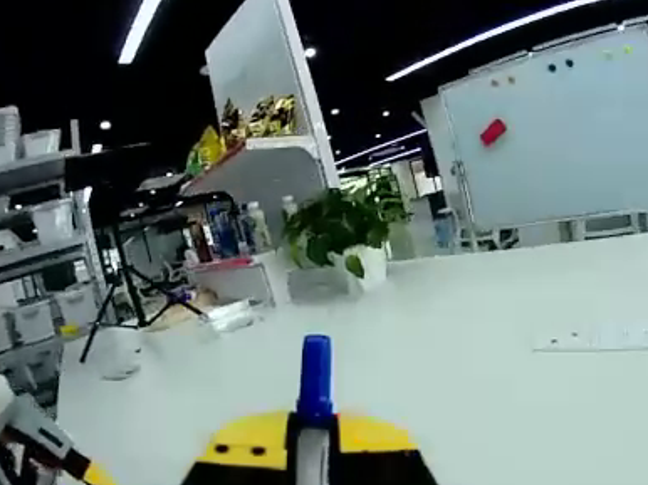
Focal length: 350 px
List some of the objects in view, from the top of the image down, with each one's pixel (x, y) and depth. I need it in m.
white plastic bin: [47, 141]; 1.752 m
white plastic bin: [54, 220]; 1.746 m
green potted plant: [350, 230]; 0.890 m
white plastic bin: [78, 306]; 1.855 m
white plastic bin: [32, 323]; 1.581 m

